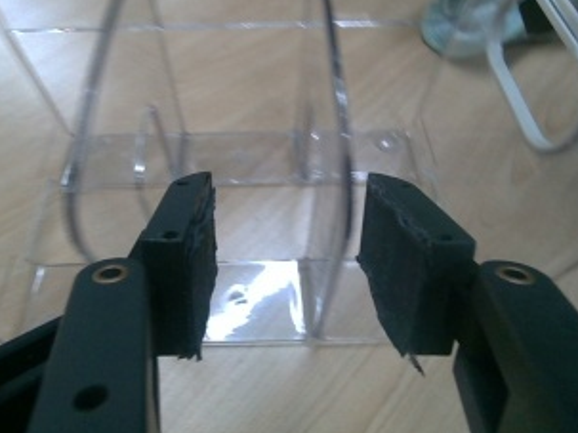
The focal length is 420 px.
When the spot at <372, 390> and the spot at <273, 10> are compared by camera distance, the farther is the spot at <273, 10>.
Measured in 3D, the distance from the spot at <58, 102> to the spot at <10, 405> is 29.3cm.
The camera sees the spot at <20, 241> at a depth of 23.8cm.
